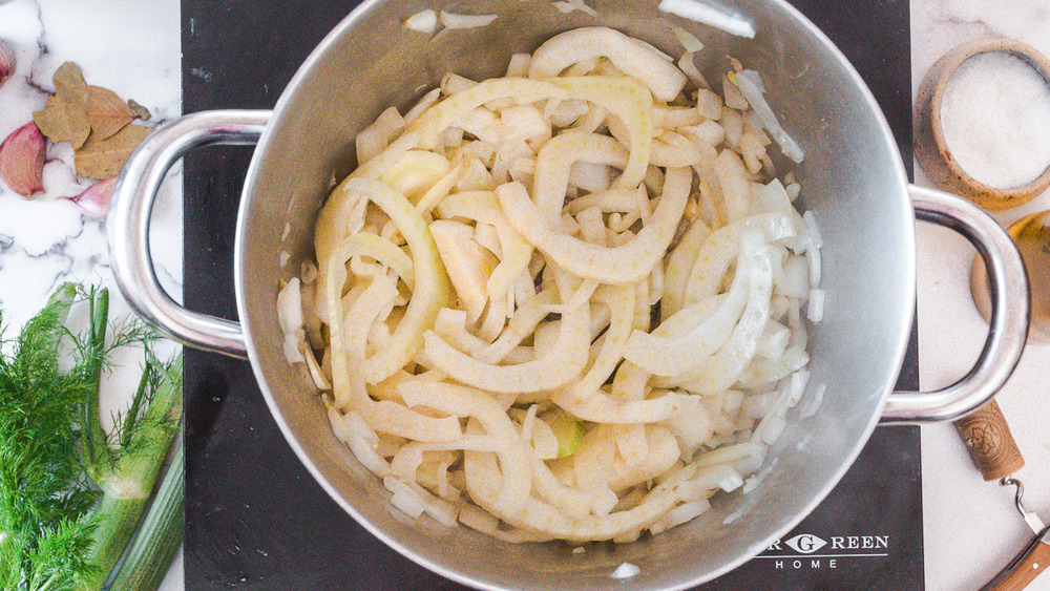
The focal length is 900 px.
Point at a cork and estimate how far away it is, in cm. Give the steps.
Position in the image: (990, 442)
Opposite edges: (974, 412), (1007, 475)
Size in pixels = √((1007 − 974)² + (475 − 412)²) = 71 px
Actual size ≈ 3.3 cm
Distance = focal length × actual size / size in pixels = 900 × 3.3 / 71 = 41.8 cm
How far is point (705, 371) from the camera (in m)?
0.364
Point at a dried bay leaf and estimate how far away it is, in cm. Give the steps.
Position in the image: (66, 108)
Opposite edges: (62, 141), (70, 62)
Size in pixels = √((70 − 62)² + (141 − 62)²) = 79 px
Actual size ≈ 3.6 cm
Distance = focal length × actual size / size in pixels = 900 × 3.6 / 79 = 41.0 cm
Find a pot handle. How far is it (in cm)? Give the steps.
Position in the image: (138, 224)
Opposite edges: (161, 331), (182, 117)
Size in pixels = √((182 − 161)² + (331 − 117)²) = 215 px
Actual size ≈ 7.1 cm
Distance = focal length × actual size / size in pixels = 900 × 7.1 / 215 = 29.7 cm
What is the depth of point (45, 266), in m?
0.415
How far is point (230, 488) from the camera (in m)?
0.377
